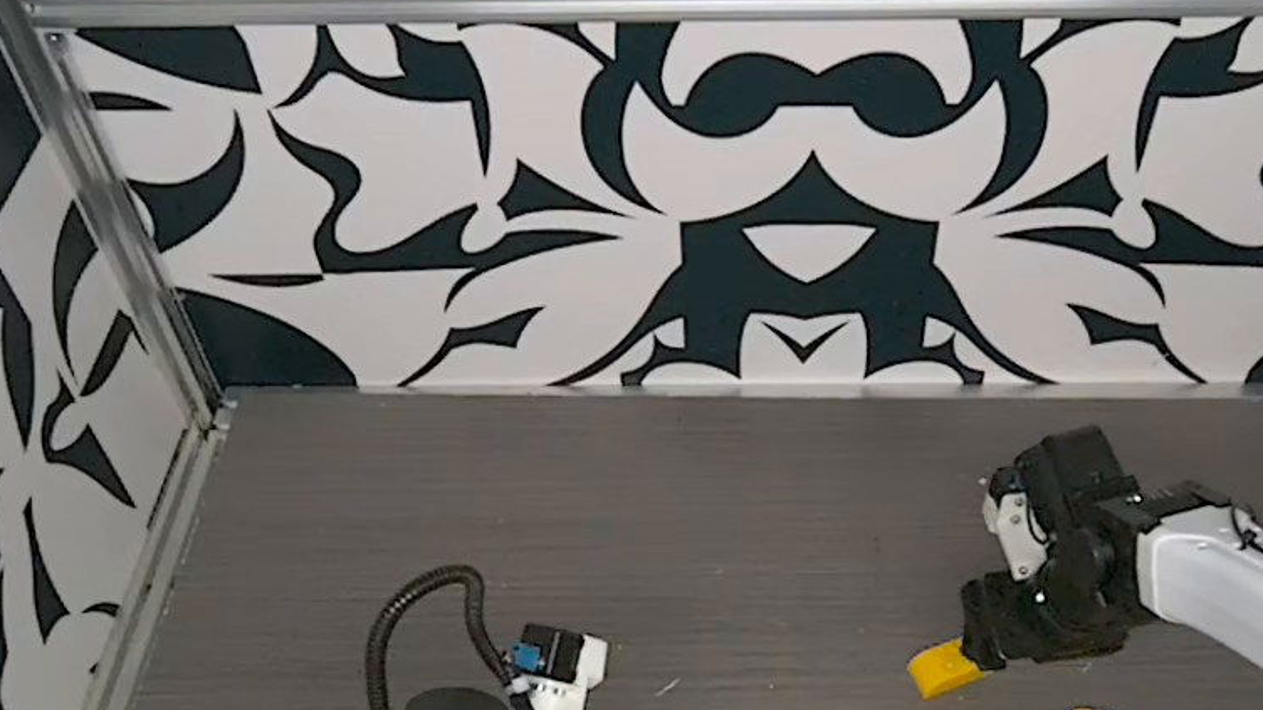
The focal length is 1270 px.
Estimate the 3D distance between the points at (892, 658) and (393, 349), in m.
0.576
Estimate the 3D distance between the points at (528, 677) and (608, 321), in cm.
54.5
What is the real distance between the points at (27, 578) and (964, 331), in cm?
83.8
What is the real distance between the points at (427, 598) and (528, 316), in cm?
62.4
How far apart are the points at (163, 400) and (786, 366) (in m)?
0.607
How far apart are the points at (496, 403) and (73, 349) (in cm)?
36.2
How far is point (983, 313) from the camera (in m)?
1.213
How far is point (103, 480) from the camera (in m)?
1.110
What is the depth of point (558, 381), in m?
1.270
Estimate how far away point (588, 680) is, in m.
0.771
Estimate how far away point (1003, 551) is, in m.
0.935
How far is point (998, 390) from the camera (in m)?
1.267
